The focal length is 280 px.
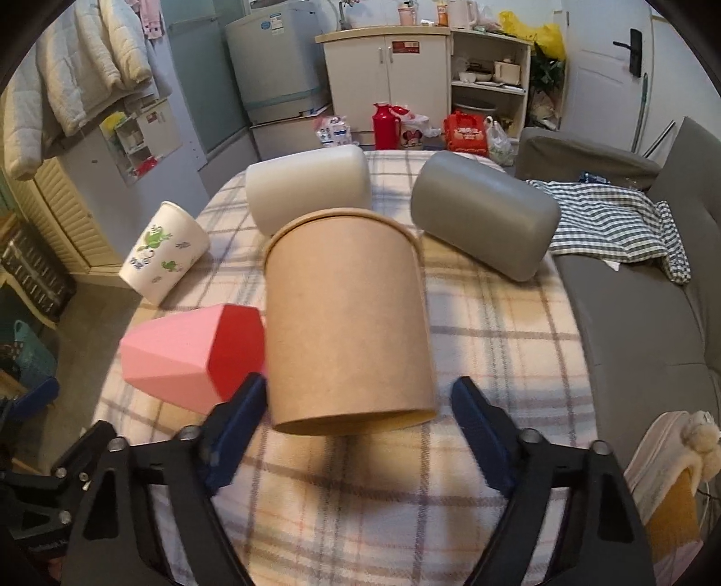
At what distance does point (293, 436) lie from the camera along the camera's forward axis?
145 mm

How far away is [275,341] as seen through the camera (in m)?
0.106

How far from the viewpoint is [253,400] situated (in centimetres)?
9.4

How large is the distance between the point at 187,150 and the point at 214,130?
305 mm

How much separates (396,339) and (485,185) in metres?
0.134

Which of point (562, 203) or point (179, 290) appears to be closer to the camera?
point (179, 290)

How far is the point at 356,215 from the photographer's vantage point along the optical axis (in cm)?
12.3

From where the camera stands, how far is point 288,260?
11.8cm

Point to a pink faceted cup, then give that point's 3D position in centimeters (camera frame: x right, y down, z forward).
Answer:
[180,352], at (-8.8, 2.4, 11.4)

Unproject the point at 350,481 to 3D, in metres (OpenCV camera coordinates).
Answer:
(-0.005, 0.095, 0.127)

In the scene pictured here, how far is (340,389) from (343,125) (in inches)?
66.76

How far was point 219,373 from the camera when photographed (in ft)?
0.375

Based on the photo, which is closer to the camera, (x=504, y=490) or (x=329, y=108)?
(x=504, y=490)

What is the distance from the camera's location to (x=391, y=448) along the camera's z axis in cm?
13.6

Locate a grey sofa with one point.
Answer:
[649,325]

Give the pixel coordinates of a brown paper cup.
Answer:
[347,316]

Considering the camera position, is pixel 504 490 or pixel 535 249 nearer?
pixel 504 490

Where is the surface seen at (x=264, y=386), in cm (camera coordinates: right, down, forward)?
(-4.0, 3.4, 10.7)

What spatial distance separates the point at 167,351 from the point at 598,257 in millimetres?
728

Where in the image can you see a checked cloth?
(618, 221)

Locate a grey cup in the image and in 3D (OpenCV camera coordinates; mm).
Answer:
(487, 214), at (84, -59, 165)

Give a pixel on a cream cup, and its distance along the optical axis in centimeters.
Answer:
(311,189), 21.0 centimeters

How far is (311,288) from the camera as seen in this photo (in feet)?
0.348
